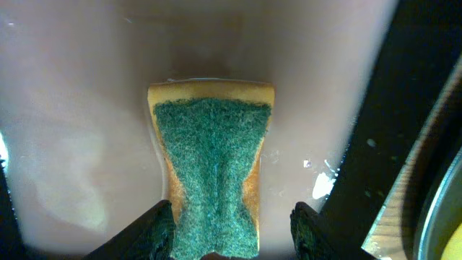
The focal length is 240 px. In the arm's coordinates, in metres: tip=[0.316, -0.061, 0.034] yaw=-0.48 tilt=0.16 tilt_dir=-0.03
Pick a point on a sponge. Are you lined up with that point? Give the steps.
Sponge: pixel (211, 114)
Spot straight below the gripper: (229, 207)
Gap right in the picture ≈ -0.007 m
Gap up in the picture ≈ 0.039 m
Picture right, in the arm's axes = (cos(yaw), sin(yaw)) = (cos(-0.48), sin(-0.48)) = (0.887, -0.462)
Picture up, in the arm's axes = (-sin(yaw), cos(yaw)) = (0.462, 0.887)
Move = gap right × picture right + gap up × picture up = -0.007 × (0.887, -0.462) + 0.039 × (0.462, 0.887) = (0.012, 0.038) m
Goal = tip + move = (0.316, -0.061) + (0.012, 0.038) = (0.328, -0.023) m
Distance to move = √(0.012² + 0.038²) = 0.040 m
Lined up (within 0.02 m)? 0.040 ≥ 0.02, so no
